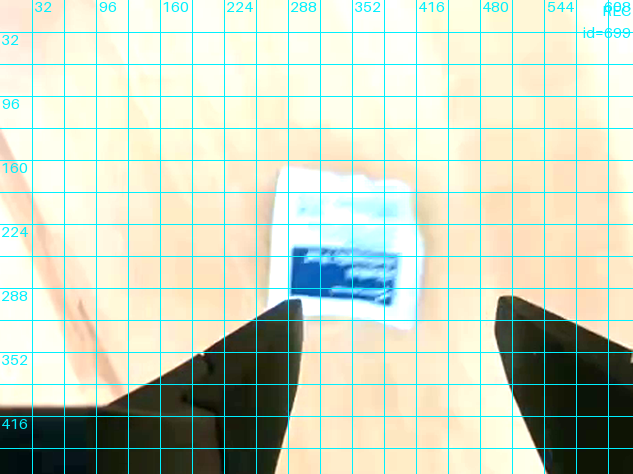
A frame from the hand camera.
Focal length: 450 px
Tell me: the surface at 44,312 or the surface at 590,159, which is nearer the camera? the surface at 590,159
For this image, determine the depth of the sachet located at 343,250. 15.1 cm
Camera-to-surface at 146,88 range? 14.9 cm
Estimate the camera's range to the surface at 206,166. 15.2 cm
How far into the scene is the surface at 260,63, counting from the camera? 14.5 cm
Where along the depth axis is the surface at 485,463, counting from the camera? 15.9 cm
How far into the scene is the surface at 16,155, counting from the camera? 15.7 cm
